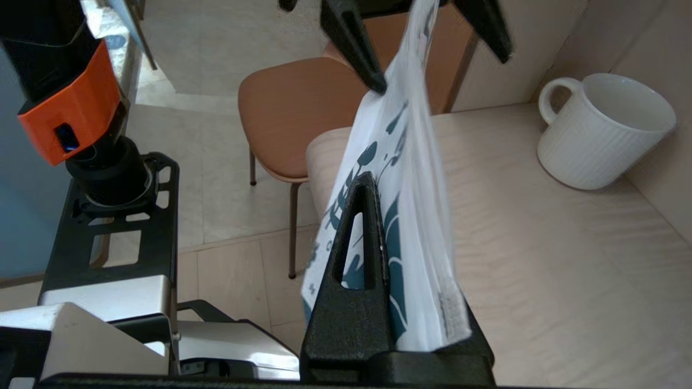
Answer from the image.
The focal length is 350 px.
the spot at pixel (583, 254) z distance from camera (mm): 341
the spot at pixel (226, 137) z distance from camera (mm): 1455
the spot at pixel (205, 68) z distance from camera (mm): 1740
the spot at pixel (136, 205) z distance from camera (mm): 492
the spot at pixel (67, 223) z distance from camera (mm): 476
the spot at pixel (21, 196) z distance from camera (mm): 807
